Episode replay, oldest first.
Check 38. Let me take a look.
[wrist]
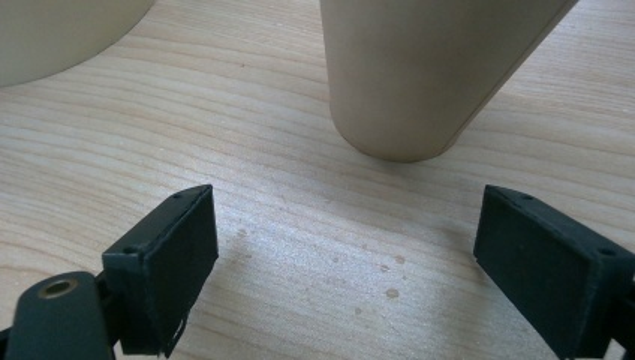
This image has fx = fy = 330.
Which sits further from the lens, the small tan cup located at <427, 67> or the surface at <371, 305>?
surface at <371, 305>
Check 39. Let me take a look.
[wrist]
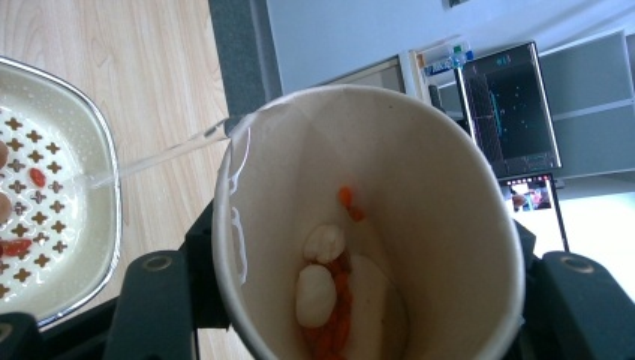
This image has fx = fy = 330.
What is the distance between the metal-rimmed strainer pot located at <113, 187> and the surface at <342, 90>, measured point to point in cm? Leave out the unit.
18
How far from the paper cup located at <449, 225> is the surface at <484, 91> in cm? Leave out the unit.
176
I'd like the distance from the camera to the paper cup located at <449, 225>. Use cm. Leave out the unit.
9
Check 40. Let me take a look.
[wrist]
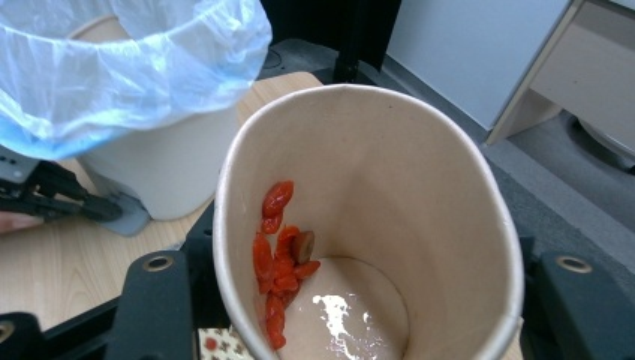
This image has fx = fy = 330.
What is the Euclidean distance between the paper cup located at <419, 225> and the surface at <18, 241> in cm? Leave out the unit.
48
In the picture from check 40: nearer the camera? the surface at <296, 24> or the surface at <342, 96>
surface at <342, 96>
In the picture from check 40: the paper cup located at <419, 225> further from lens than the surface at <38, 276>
No.
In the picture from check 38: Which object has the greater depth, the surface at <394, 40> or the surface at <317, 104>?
surface at <317, 104>
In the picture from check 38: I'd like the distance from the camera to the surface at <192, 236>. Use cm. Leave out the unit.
8
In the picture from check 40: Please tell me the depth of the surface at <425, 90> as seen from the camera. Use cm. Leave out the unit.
175
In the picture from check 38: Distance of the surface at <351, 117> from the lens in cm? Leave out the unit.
11
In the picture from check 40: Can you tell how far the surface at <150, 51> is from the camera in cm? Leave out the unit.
25
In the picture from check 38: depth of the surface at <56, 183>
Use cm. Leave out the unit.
12
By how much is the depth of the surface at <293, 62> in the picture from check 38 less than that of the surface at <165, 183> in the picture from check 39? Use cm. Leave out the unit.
24
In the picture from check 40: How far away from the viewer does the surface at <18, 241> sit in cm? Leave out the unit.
39
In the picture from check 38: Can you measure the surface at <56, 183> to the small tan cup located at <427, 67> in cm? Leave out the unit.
14
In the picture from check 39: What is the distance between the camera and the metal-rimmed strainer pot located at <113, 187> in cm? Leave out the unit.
21
